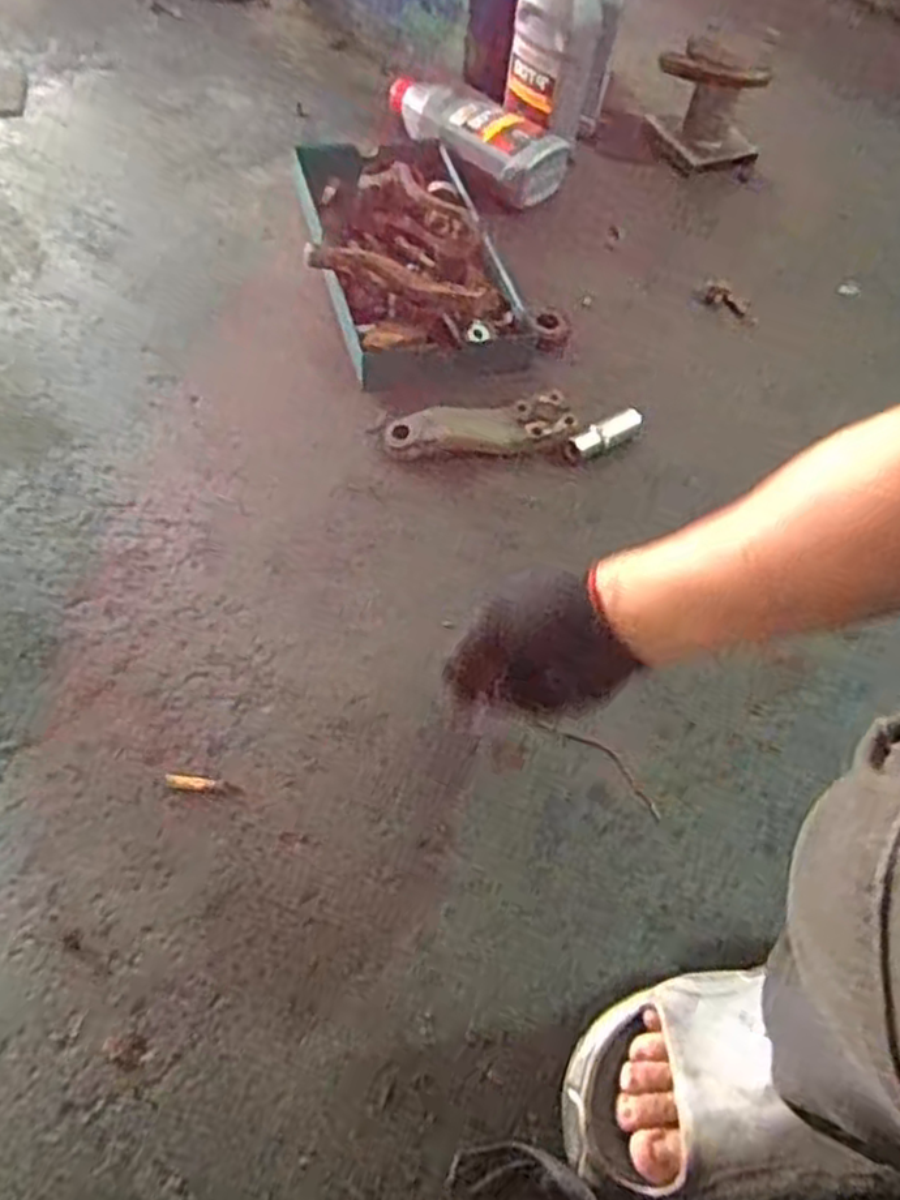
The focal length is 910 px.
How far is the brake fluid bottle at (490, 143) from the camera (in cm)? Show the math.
Opposite edges: (388, 93), (561, 185)
Physical size ≈ 24.2 cm
Size in the image = √((561 − 388)² + (185 − 93)²) = 196 px
Distance = focal length × physical size ÷ size in the image = 910 × 24.2 ÷ 196 = 112.4 cm
